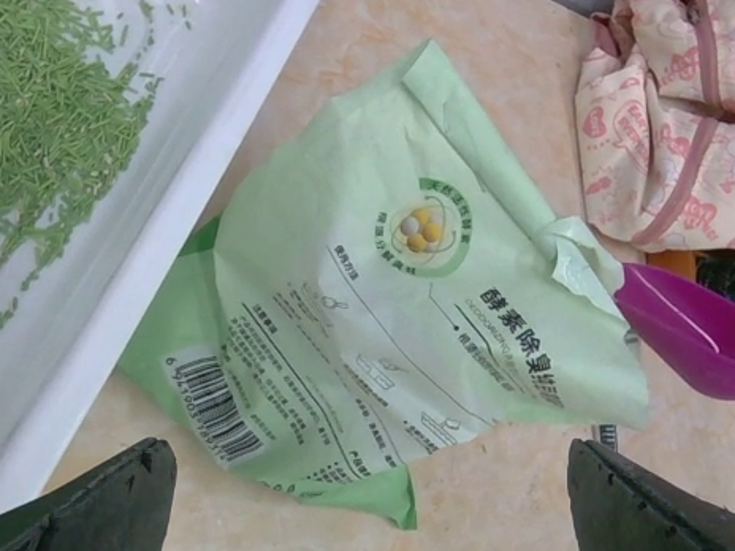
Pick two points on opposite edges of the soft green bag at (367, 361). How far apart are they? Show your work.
Real size: about 21.1 cm
Edge pixels: (236, 471), (550, 209)
Apparent size = sqrt((550 - 236)^2 + (471 - 209)^2) = 409 px
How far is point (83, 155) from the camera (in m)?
0.397
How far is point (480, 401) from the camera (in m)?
0.335
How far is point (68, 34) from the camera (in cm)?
40.6
